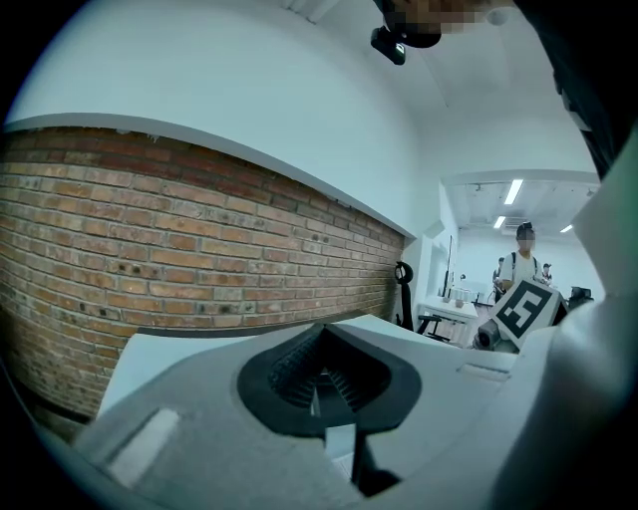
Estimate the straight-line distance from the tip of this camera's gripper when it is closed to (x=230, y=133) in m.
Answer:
0.56

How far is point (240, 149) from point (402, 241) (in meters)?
1.50

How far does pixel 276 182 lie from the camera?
598mm

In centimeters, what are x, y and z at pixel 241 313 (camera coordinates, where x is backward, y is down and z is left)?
(-55.0, 25.0, 31.7)

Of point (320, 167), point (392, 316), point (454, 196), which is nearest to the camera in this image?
point (320, 167)

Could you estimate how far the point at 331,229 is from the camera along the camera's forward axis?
80.9cm

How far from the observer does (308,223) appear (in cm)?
71.7

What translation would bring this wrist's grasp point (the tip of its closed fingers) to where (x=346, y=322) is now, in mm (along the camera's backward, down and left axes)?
(-682, 341, -142)

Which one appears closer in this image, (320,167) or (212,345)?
(212,345)

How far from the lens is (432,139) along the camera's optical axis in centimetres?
127.6

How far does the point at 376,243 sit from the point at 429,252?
852 mm

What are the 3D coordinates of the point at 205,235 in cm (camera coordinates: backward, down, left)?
(-45.6, -5.9, 40.1)

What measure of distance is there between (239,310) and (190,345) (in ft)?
0.74

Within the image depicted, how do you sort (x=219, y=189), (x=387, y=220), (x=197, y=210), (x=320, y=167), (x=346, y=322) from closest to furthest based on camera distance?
(x=197, y=210)
(x=219, y=189)
(x=320, y=167)
(x=346, y=322)
(x=387, y=220)

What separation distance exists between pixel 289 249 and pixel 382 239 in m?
0.80

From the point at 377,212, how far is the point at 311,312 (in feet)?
2.27

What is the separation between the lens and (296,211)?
2.205ft

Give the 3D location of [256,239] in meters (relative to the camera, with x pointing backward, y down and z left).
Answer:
(-0.573, -0.050, 0.251)

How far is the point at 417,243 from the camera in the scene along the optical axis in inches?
52.52

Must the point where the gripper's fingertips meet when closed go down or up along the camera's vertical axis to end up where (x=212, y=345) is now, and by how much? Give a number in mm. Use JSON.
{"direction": "down", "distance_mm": 257}

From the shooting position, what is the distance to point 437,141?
4.050 ft

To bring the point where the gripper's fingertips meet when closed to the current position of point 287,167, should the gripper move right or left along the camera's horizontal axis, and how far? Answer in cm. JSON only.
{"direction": "left", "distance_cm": 12.8}

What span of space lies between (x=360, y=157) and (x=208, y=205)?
2.484ft

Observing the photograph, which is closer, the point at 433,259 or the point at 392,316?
the point at 392,316

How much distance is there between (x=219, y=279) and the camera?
19.50 inches

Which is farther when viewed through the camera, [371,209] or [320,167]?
[371,209]

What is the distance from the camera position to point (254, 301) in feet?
1.91
